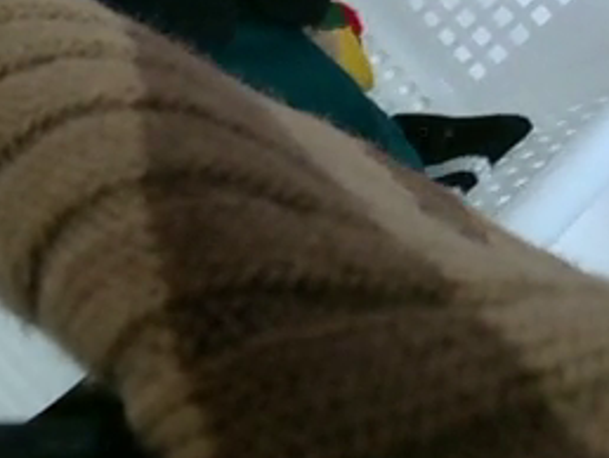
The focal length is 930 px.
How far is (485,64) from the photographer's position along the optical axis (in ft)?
1.336

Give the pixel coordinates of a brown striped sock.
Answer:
[407,409]

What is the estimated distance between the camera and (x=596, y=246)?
1.414 ft

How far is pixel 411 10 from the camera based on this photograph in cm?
41.5

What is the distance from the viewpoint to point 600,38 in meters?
0.363

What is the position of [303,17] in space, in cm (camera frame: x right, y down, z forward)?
(-0.1, -8.6, 37.1)

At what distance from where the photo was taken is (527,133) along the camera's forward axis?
1.150 feet

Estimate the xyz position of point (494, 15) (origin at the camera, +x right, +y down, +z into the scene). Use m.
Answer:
(0.080, -0.091, 0.393)

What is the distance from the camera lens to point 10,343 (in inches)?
13.14

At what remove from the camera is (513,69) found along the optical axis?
398 mm

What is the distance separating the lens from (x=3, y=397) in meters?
0.328
